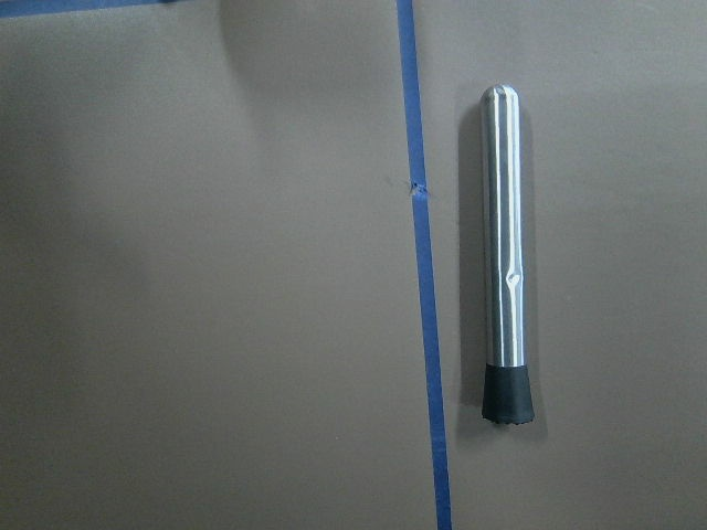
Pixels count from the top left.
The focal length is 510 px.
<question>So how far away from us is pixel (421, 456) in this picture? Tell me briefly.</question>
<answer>Its depth is about 342 millimeters.</answer>
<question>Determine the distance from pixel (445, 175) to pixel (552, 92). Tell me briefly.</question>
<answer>It's about 86 millimeters.</answer>
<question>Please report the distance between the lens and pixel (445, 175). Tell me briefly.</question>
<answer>Roughly 330 millimeters from the viewpoint.</answer>
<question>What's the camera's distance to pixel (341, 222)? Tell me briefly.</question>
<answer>Roughly 330 millimeters.</answer>
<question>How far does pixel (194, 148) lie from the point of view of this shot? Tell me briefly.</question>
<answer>Maybe 325 millimeters.</answer>
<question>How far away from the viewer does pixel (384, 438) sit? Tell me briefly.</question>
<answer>The depth is 341 millimeters.</answer>
